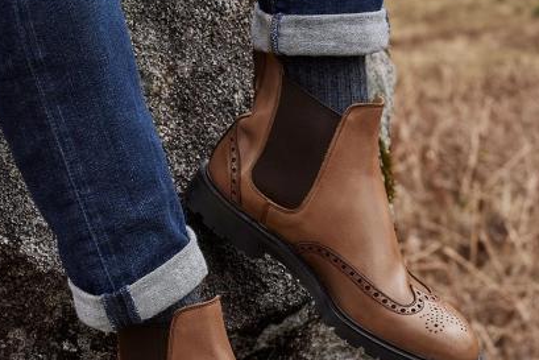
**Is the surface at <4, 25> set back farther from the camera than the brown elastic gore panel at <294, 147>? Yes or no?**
No.

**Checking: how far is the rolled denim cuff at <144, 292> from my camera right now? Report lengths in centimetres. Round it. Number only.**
126

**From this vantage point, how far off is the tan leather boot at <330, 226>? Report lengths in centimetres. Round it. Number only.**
139

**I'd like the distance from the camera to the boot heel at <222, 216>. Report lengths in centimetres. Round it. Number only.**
144

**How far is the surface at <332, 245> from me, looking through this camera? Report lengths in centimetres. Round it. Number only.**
139

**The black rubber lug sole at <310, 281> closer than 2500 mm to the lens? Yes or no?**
Yes.

